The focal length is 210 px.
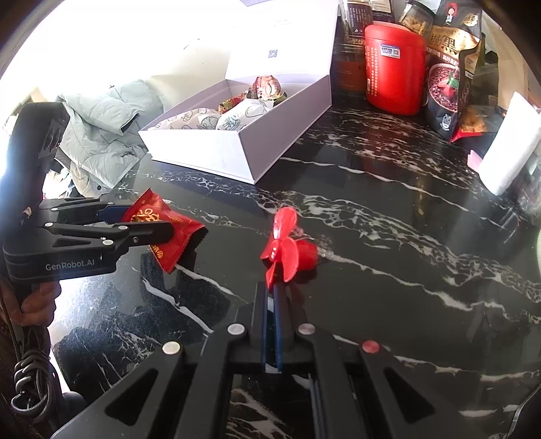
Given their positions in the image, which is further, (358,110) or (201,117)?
(358,110)

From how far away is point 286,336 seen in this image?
72 millimetres

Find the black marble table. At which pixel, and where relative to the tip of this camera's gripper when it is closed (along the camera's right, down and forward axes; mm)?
(372, 209), offset (86, -57, 30)

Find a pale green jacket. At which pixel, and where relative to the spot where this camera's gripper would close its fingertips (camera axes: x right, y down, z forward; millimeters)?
(104, 134), offset (-635, -419, 417)

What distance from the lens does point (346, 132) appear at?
0.234 m

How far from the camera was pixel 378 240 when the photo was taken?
142 mm

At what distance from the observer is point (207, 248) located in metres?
0.169

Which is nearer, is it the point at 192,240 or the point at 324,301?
the point at 324,301

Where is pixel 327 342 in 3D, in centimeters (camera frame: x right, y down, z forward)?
(2.1, 3.9, 6.5)

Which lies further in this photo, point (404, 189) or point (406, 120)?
point (406, 120)

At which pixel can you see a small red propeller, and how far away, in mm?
[287, 250], 123 mm

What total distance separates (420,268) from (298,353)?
0.382 feet

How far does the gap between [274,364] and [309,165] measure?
18.4cm

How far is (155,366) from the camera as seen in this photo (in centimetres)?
5.0

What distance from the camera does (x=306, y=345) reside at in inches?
2.69

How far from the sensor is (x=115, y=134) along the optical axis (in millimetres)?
574

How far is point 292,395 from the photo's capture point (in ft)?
0.312

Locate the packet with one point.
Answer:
[181,237]

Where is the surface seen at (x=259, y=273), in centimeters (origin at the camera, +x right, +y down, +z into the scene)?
(-0.7, 2.8, 14.7)

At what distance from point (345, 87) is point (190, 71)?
1.933 feet

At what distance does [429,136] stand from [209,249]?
0.327m
